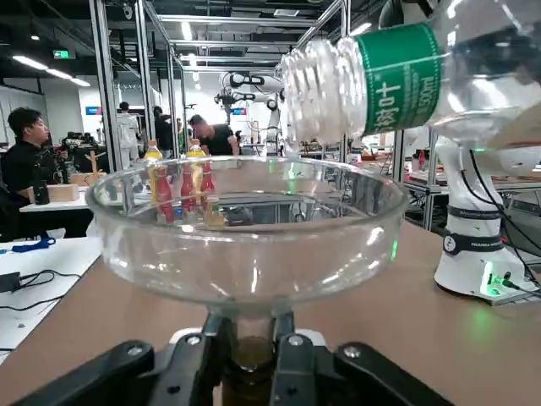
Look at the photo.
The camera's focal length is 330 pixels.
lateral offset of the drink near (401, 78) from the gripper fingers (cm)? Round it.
8 cm to the right
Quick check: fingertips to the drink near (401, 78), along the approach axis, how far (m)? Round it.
0.05 m
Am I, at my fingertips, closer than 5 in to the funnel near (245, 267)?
Yep
